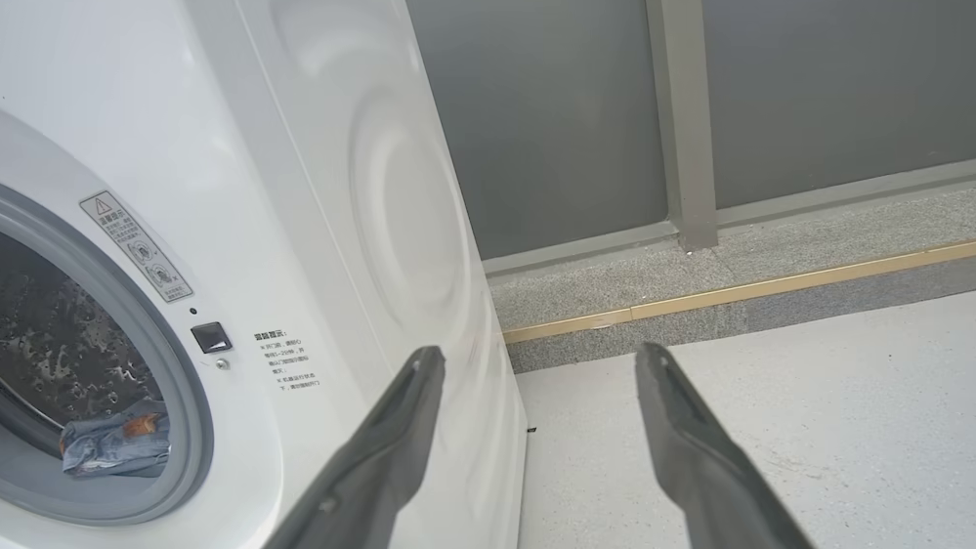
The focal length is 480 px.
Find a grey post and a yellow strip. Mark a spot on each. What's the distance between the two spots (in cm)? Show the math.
Grey post: at (688, 72), depth ≈ 99.3 cm
Yellow strip: at (710, 297), depth ≈ 98.7 cm
Difference in the image plane ≈ 46.8 cm
Depth difference = 99.3 − 98.7 = 0.6 cm
Total distance = √(difference in the image plane² + depth difference²) = √(46.8² + 0.6²) = 46.8 cm
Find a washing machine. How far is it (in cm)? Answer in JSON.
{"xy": [197, 253], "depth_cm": 29.6}
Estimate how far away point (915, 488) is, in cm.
61.2
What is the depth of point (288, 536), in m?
0.064
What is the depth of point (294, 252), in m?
0.298
